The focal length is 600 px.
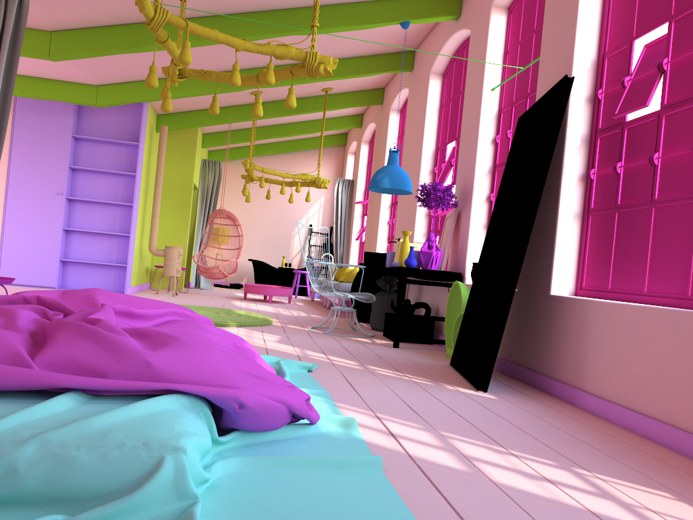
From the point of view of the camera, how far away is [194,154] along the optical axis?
37.7 ft

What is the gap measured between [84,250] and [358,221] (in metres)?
5.77

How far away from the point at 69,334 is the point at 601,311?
305 centimetres

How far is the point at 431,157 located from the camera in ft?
26.9

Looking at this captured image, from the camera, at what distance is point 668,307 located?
3463 mm

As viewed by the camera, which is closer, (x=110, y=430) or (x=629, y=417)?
(x=110, y=430)

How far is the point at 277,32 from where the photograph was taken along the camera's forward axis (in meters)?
6.74

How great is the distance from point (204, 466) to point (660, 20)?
12.4 ft

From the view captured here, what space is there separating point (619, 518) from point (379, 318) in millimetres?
5474

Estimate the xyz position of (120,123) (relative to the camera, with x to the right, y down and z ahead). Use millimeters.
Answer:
(-3538, -2240, 9381)

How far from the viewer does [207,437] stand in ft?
6.82

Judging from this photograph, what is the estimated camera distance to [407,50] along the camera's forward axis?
903cm

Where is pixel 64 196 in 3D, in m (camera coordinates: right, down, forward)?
(-4.24, -1.06, 9.04)

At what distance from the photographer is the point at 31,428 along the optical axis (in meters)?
1.72

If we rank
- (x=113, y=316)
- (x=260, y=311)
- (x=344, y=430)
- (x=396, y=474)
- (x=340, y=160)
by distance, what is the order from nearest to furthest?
1. (x=396, y=474)
2. (x=113, y=316)
3. (x=344, y=430)
4. (x=260, y=311)
5. (x=340, y=160)

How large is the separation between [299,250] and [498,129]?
939 cm

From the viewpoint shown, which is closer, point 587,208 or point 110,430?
point 110,430

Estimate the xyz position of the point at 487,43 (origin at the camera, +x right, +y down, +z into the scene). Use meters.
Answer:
(1.45, -2.29, 6.17)

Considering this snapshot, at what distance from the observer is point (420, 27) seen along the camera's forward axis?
8.09 meters

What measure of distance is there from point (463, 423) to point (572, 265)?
1.87m

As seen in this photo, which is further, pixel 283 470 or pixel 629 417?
pixel 629 417

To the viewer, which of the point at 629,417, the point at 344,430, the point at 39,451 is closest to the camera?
the point at 39,451

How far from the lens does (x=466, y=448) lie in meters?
2.69
